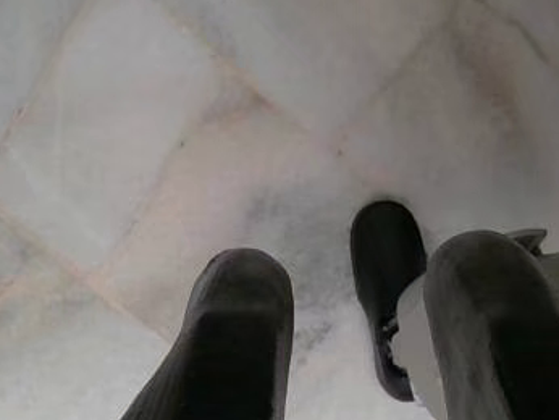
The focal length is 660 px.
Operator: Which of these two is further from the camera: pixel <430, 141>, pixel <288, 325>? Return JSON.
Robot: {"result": "pixel <430, 141>"}
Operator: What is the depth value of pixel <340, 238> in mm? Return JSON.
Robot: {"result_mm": 657}
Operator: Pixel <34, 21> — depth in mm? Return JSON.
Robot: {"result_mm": 670}
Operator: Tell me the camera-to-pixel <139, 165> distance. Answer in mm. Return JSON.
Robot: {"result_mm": 664}
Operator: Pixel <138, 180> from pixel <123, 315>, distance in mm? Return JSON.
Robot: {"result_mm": 137}
